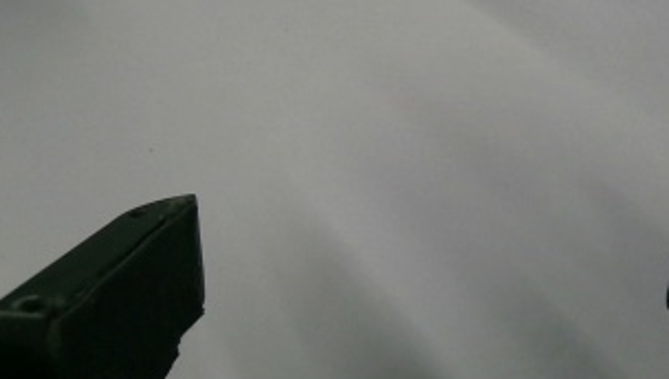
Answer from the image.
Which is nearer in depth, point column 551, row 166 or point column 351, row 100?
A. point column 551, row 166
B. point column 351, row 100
A.
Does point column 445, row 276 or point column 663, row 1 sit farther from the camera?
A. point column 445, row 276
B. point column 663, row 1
B.
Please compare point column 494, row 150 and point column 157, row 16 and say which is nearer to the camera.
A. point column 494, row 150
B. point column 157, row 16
A.
